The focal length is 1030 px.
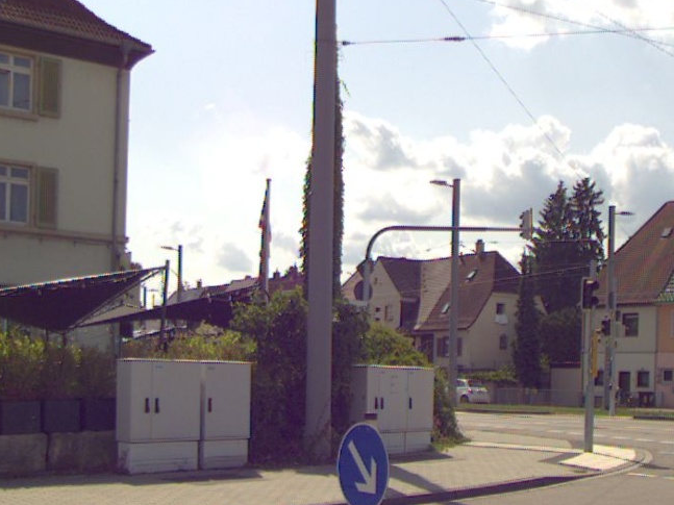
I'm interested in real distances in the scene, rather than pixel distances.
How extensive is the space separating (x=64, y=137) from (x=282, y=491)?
20.4 meters

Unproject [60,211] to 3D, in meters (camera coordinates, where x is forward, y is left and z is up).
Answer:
(29.20, 7.84, 1.09)

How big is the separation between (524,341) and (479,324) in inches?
352

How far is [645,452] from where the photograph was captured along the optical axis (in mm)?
17734

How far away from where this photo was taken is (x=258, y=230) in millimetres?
25100

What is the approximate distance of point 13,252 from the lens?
28.3m

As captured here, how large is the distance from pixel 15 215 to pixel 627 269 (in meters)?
45.6

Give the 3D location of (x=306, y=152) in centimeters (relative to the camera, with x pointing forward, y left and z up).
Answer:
(1610, 48, 147)

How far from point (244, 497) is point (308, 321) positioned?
515 cm

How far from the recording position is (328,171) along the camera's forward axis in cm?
1884

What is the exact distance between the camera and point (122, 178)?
30.4 m

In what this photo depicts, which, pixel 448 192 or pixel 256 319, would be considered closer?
pixel 256 319

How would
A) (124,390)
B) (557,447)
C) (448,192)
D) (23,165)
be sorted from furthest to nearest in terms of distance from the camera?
(448,192)
(23,165)
(557,447)
(124,390)

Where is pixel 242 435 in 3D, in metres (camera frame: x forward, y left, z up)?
(15.35, 1.45, -2.67)

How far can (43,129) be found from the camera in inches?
1146

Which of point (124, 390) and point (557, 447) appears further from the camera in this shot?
point (557, 447)

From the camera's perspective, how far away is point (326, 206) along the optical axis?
18.7 metres

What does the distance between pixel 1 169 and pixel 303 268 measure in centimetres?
1566

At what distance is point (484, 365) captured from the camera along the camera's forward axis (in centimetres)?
6746

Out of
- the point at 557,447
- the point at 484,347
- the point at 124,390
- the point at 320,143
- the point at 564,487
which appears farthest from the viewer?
the point at 484,347

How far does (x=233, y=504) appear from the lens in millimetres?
10302

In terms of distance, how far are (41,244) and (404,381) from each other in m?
14.7

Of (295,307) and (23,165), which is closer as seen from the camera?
(295,307)
